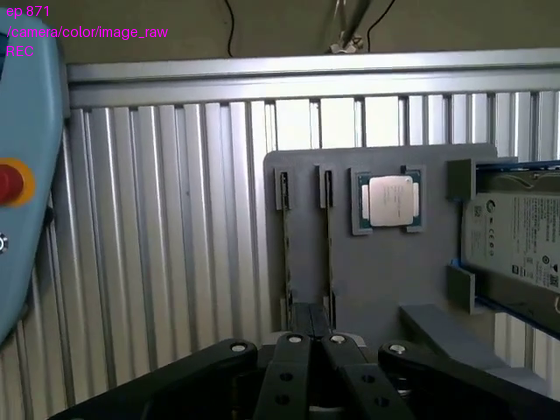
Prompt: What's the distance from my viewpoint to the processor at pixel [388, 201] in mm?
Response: 291

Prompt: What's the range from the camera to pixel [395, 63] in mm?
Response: 302

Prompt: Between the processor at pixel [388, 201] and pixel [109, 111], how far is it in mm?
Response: 254

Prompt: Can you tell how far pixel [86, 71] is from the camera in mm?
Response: 293

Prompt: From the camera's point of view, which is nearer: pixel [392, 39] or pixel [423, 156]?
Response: pixel [423, 156]

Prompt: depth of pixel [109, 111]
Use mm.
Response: 300

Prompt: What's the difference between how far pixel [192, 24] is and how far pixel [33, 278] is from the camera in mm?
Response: 783

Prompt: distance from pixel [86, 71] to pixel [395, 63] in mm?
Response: 268

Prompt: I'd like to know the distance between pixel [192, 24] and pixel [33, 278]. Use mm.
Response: 1031

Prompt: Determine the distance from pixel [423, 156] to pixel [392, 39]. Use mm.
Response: 970

